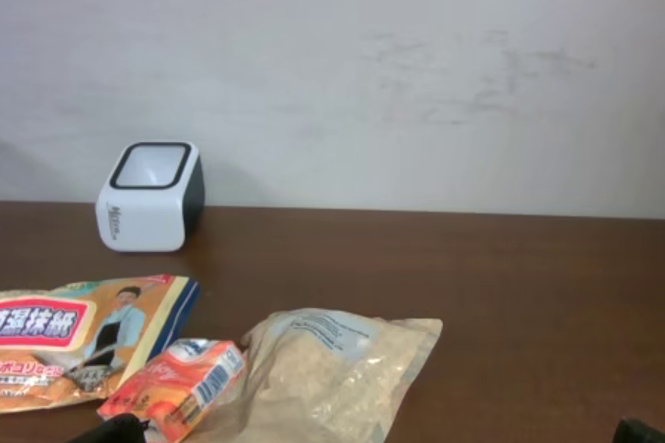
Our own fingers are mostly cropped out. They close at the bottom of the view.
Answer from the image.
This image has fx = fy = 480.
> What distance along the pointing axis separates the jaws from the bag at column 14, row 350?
0.199 metres forward.
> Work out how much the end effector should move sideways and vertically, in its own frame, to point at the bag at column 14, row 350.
Shift 0.250 metres left and 0.118 metres down.
